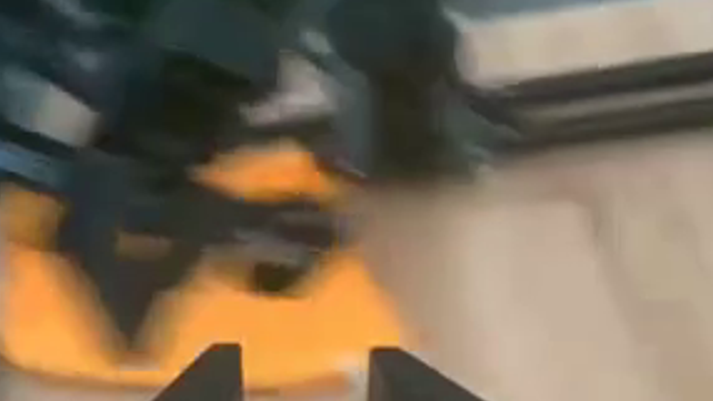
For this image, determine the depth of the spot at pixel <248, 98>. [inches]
It's about 13.1 inches away.
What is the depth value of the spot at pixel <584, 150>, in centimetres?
Around 70.5 centimetres.
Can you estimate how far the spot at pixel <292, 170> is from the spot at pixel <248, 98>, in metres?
Roughly 0.335 metres.
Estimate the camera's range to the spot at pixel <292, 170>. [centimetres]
The spot at pixel <292, 170> sits about 66.6 centimetres away.
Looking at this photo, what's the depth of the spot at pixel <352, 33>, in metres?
Roughly 0.626 metres.
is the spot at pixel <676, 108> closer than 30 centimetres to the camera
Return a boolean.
false
